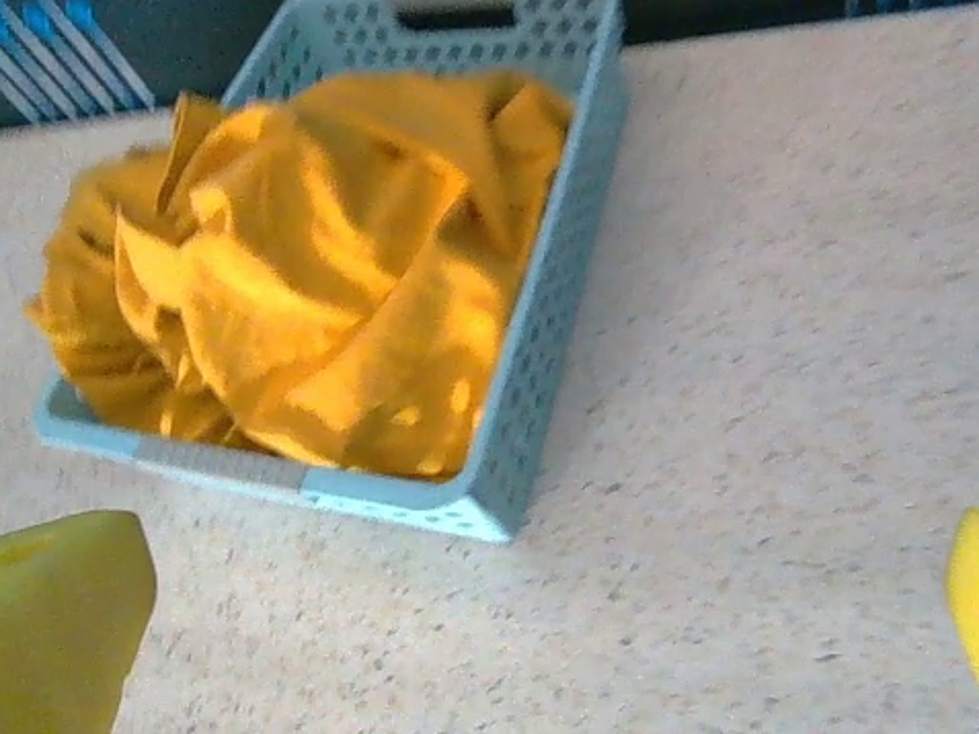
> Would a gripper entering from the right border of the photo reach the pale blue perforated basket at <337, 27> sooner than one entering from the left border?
No
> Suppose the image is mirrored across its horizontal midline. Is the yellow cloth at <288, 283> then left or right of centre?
Left
